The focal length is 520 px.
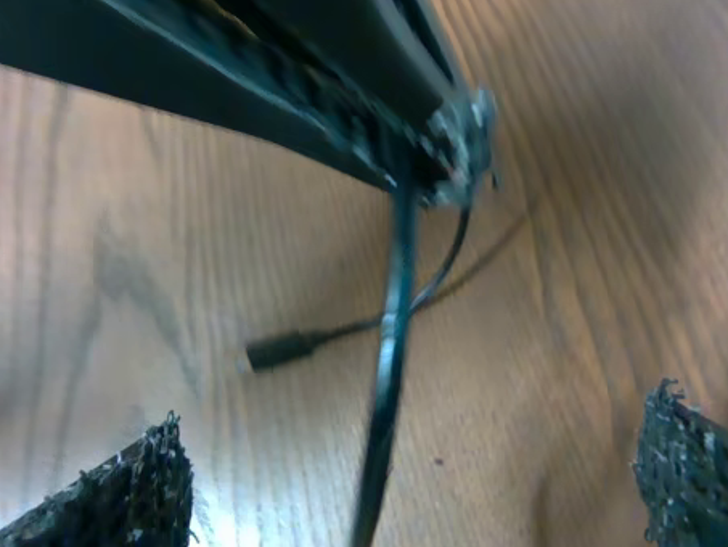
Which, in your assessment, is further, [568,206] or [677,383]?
[568,206]

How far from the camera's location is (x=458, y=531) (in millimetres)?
233

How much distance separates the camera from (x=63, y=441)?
0.27m

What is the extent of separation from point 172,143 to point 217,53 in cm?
28.1

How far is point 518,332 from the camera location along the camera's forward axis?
26.4cm

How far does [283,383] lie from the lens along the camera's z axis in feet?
0.87

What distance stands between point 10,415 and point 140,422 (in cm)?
6.9

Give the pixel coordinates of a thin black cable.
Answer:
(394,309)

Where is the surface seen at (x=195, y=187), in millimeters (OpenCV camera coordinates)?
(-99, -51, 313)

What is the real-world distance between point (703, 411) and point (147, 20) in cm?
27.8

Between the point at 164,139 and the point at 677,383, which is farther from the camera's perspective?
the point at 164,139

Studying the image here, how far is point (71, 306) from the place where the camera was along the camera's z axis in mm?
293

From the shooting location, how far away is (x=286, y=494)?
0.25 m

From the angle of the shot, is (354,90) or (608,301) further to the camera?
(608,301)

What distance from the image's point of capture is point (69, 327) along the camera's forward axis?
0.29m

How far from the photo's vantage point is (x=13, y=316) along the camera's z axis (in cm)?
29.4

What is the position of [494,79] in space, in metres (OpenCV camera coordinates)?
(0.082, -0.122, 0.323)

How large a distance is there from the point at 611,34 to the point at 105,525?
374 mm
